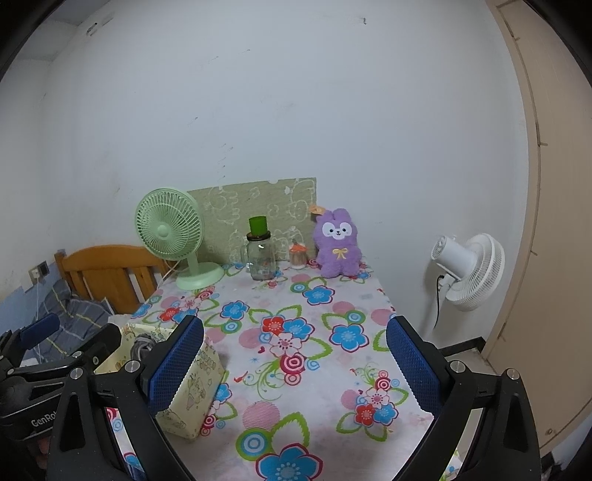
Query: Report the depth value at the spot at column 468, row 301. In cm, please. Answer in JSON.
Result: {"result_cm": 56.7}
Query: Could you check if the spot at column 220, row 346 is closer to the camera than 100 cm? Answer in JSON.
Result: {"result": true}
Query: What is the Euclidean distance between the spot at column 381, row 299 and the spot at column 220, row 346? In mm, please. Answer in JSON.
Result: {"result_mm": 403}
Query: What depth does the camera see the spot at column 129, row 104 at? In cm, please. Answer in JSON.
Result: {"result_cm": 57.5}
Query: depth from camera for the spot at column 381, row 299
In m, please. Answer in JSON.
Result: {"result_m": 0.548}
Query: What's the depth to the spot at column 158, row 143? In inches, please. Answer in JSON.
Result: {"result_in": 25.8}
